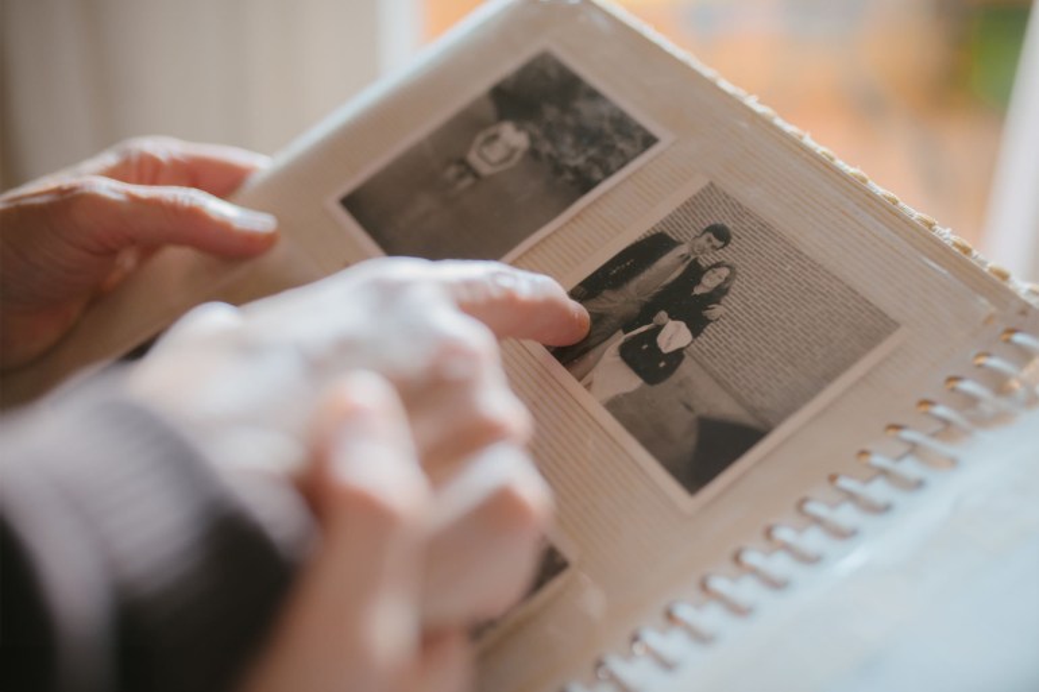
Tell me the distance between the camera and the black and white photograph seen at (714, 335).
It's roughly 399 mm from the lens.
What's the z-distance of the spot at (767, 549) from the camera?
Its depth is about 363 mm.
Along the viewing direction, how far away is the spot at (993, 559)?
349 mm or so.
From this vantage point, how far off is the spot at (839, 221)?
It's about 407 mm away.
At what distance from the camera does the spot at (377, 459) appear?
Roughly 302 mm from the viewpoint.
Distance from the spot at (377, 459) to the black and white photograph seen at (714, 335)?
About 132 mm, straight-line.
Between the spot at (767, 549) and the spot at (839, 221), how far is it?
roughly 104 mm
